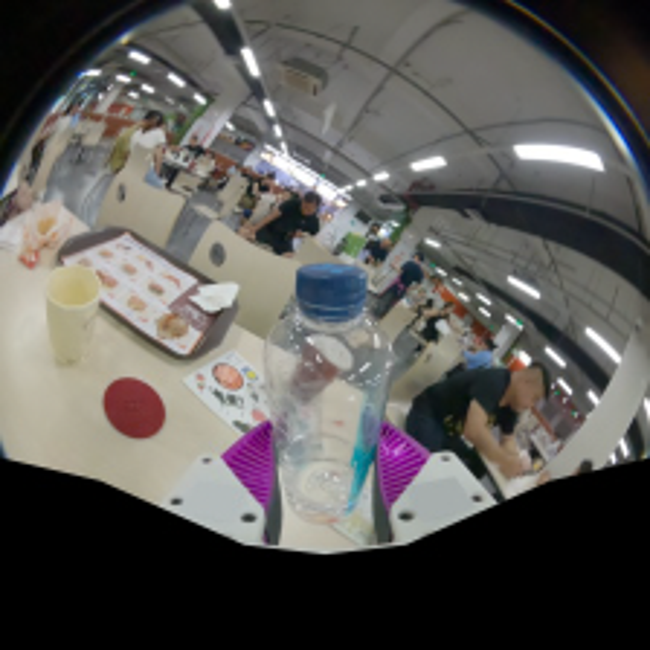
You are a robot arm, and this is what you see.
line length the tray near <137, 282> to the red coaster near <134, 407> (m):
0.28
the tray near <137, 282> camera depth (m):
0.40
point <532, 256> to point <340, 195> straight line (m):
5.96
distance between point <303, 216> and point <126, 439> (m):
2.57
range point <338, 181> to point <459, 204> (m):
4.43
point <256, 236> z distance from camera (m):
2.50
